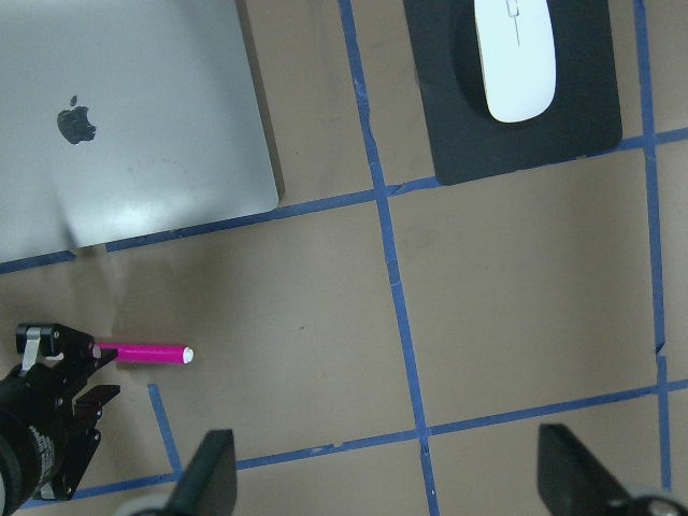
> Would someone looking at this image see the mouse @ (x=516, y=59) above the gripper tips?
Yes.
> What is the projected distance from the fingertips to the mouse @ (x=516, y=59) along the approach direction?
Estimated 0.26 m.
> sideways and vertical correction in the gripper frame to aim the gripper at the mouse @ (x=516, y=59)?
It's 0.12 m to the right and 0.19 m up.
